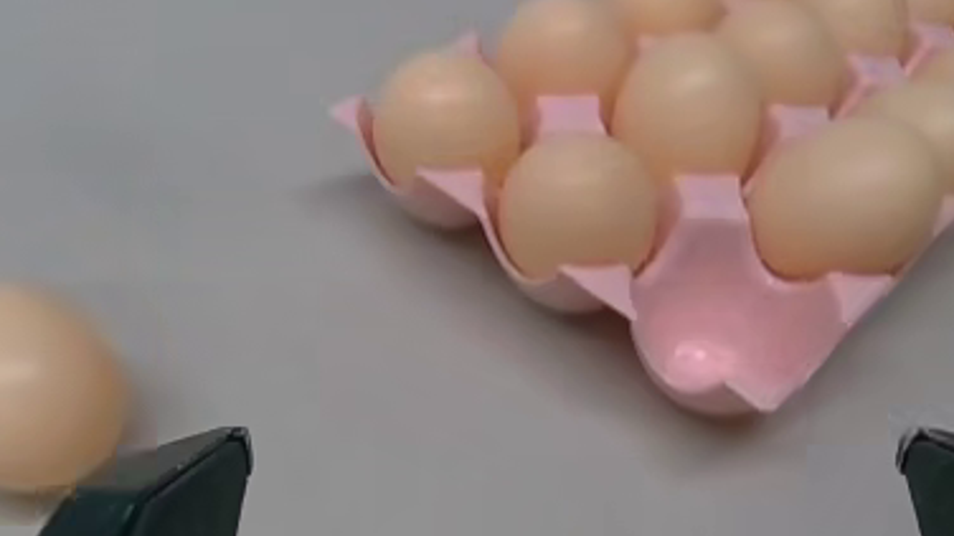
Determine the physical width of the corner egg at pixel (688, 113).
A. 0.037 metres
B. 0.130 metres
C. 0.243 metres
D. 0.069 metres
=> A
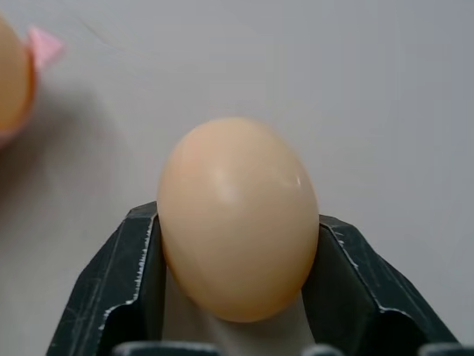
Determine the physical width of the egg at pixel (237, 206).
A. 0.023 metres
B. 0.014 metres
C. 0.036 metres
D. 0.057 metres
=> C
